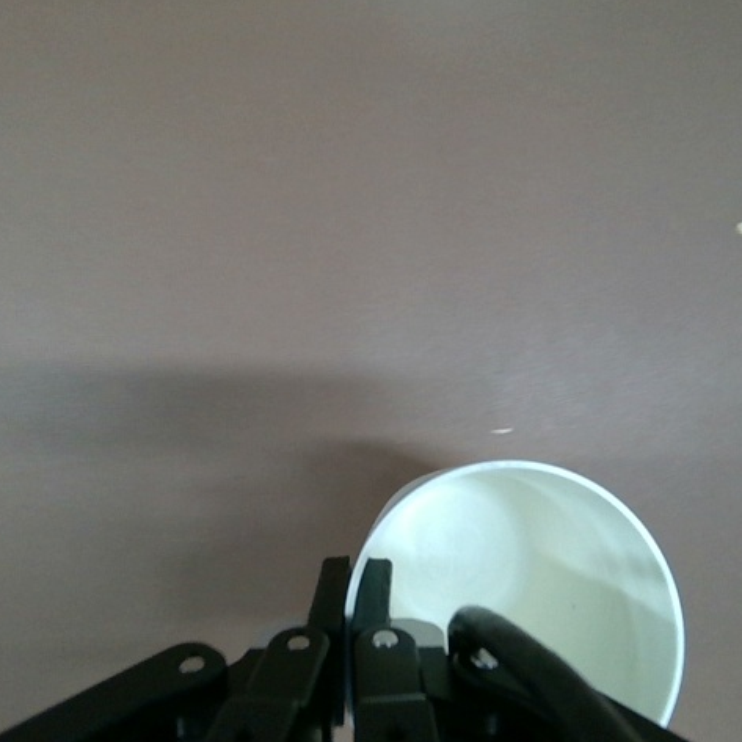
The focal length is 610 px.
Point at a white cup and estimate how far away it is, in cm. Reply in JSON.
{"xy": [524, 540], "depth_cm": 20.0}
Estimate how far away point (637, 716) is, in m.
0.10
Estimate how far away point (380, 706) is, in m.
0.09
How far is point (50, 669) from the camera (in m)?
0.23
